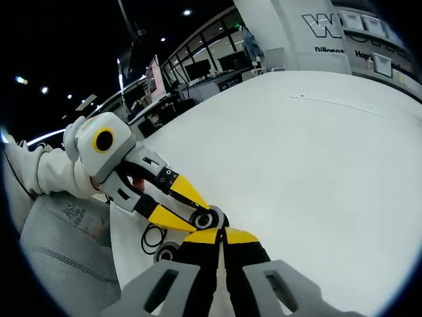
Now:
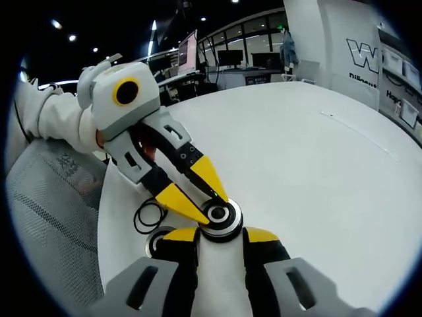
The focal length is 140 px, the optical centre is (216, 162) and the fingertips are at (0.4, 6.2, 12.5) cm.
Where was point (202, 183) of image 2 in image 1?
[184, 198]
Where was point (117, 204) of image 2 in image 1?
[126, 236]
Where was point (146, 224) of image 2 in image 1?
[152, 245]
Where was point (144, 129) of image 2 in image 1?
[128, 165]
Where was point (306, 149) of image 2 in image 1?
[281, 138]
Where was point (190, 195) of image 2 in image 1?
[177, 211]
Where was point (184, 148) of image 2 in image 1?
[162, 173]
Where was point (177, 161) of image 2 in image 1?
[160, 185]
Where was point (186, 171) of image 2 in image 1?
[169, 191]
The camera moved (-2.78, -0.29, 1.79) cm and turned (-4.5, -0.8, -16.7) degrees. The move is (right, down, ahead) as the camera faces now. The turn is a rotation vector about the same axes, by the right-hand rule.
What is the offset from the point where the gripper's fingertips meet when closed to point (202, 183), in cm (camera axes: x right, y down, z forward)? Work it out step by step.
In image 1: (184, 198)
Lens distortion: small
With the camera's turn undone = (184, 198) rotated by (4.5, 0.8, 16.7) degrees = (179, 176)
Disparity in x = 179 − 202 = -23 px
Pixels from centre = 179 − 216 = -37 px
Depth = (focal length × move right − pixels from centre × move ahead) / disparity = (140 × (-2.78) − (-37) × 1.79) / (-23) = (-389.2 − (-66.23)) / (-23) = -322.97 / (-23) = 14.0 cm
Right of the camera = (x − centre x) × depth / focal length = (202 − 216) × 14.0 / 140 = -1.4 cm
Down from the camera = (y − centre y) × depth / focal length = (183 − 162) × 14.0 / 140 = 2.1 cm
Offset = (right, down, depth) − fingertips = (-1.4, 2.1, 14.0) − (0.4, 6.2, 12.5) = (-1.8, -4.1, 1.5) cm
Between the fingers? no
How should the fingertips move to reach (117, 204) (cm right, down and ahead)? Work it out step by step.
In image 1: (126, 236)
Lens distortion: too large to triangulate
Depth by eye ≈ 16.9 cm
Right of the camera ≈ -15.3 cm
Down from the camera ≈ 6.4 cm
Offset = (right, down, depth) − fingertips = (-15.3, 6.4, 16.9) − (0.4, 6.2, 12.5) = (-15.7, 0.2, 4.4) cm
Between the fingers? no
